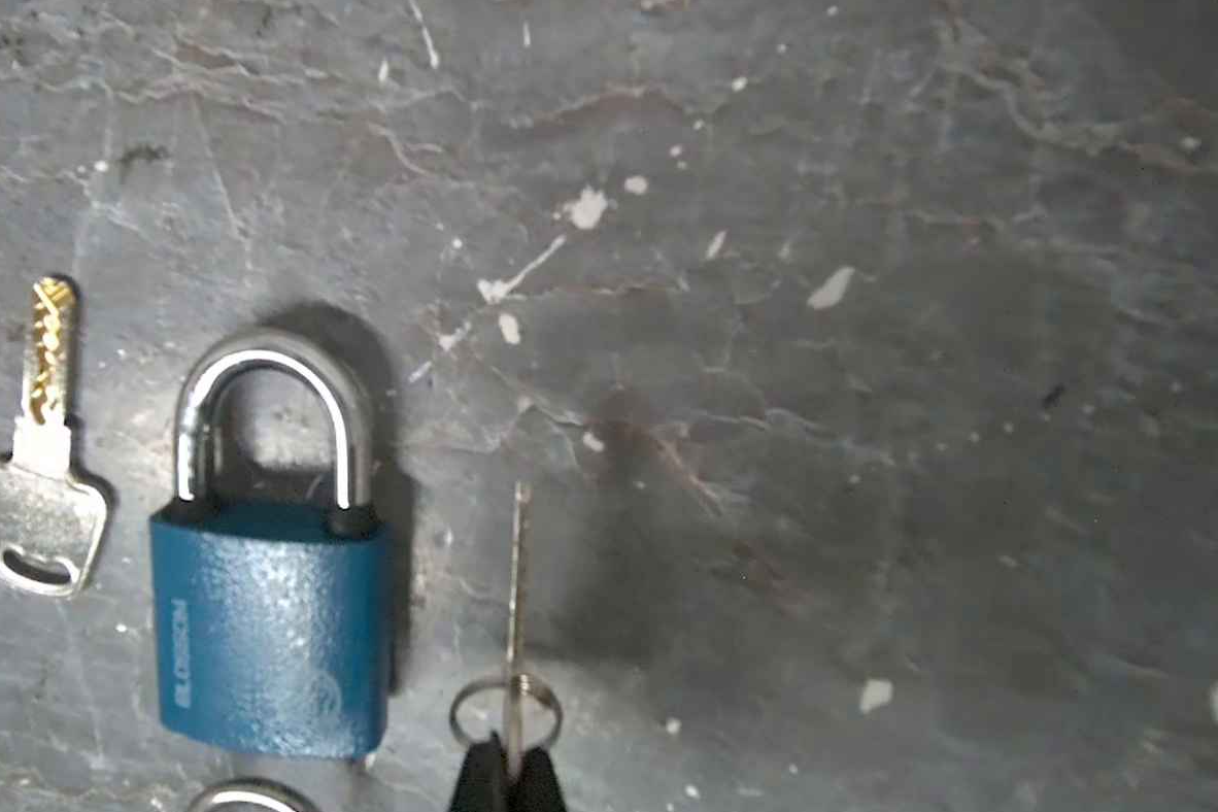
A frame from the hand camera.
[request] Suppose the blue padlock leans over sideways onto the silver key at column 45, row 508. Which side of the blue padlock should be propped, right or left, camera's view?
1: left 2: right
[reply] 1
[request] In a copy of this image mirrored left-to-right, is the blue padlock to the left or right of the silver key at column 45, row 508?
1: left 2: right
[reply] 1
